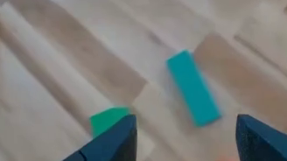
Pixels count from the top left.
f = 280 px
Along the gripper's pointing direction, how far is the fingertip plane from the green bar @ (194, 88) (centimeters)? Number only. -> 15.8
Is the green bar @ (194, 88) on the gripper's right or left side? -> right
